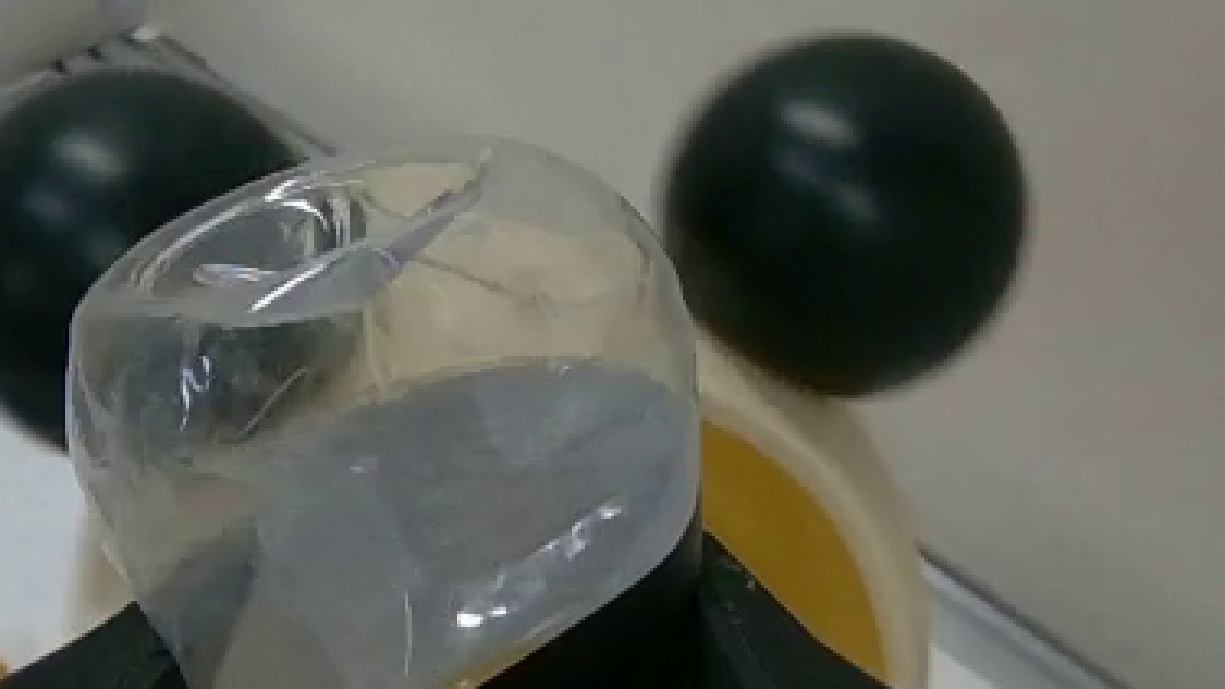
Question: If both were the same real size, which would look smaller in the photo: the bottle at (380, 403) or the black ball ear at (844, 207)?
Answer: the black ball ear

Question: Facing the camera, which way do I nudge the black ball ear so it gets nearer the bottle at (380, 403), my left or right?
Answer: right

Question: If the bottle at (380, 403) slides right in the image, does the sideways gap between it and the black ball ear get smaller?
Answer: yes

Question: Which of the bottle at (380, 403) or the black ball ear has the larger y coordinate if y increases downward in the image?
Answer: the bottle

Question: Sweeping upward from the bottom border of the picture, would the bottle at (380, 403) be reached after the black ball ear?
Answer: no

